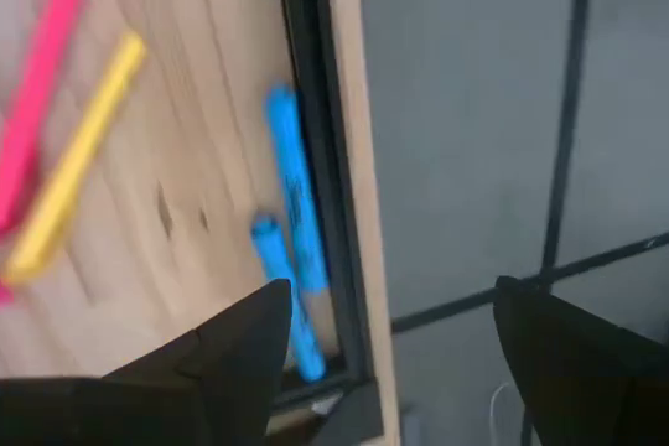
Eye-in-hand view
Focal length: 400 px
Question: Operator question: how far should I jog the arm left/right and up/down to center on the red marker @ (11, 181)? In centimetres, please.
Answer: left by 16.9 cm and up by 1.0 cm

Question: How far forward must the end effector still travel before its fingertips draw level with the yellow marker @ (45, 224)? In centimetres, please.
Answer: around 8.5 cm

Question: In this image, how far are the gripper's fingertips from the blue marker @ (265, 233)? In centimetres, please.
Answer: around 13.7 cm

Question: What forward advance puts the fingertips level with the red marker @ (11, 181)? In centimetres, please.
Answer: around 8.2 cm

